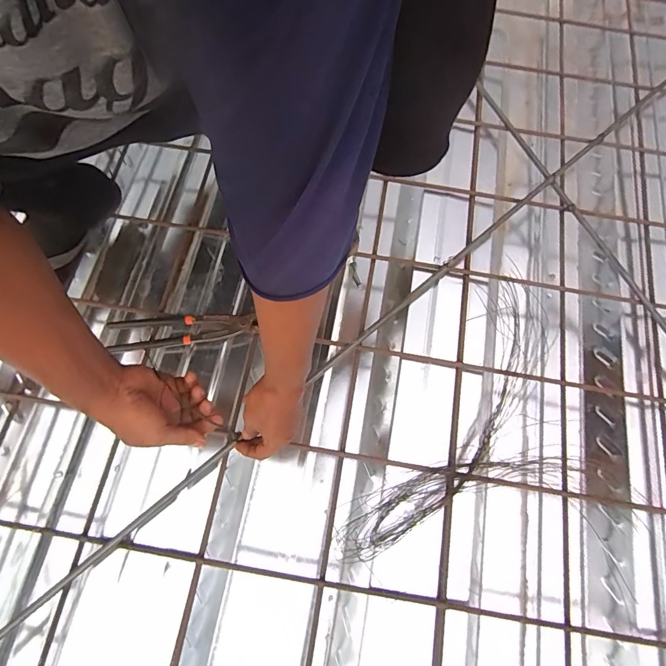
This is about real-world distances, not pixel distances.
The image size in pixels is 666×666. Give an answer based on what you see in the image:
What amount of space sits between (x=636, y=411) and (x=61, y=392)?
75.5cm

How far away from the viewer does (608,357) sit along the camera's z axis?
24.76 inches

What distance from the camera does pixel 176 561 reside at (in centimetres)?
48.9

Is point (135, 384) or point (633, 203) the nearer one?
point (135, 384)

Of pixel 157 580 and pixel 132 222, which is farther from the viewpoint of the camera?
pixel 132 222

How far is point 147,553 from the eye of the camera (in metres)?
0.49

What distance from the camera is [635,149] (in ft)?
2.48

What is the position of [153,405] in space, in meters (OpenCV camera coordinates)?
(-0.189, 0.076, 0.414)

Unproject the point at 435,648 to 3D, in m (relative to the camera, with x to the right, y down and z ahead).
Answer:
(0.121, 0.373, 0.467)

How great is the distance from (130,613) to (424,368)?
18.96 inches

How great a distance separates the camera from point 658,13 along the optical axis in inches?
38.25

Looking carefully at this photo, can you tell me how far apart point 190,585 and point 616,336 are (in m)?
0.72

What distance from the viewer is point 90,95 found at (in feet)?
0.73

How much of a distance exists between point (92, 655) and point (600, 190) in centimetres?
110.4

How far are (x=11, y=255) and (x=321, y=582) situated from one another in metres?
0.46

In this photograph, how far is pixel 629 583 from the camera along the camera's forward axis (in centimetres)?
52.3

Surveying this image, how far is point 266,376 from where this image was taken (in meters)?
0.42

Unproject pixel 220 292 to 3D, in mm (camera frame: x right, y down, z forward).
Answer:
(-173, -61, 606)

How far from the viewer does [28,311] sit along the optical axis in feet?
1.05

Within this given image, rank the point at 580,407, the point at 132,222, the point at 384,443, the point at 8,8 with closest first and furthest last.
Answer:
the point at 8,8, the point at 384,443, the point at 580,407, the point at 132,222

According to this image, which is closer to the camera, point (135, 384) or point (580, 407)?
point (135, 384)

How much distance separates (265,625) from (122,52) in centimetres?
62.8

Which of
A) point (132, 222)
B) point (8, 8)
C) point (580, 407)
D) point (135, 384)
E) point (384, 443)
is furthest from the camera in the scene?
point (132, 222)
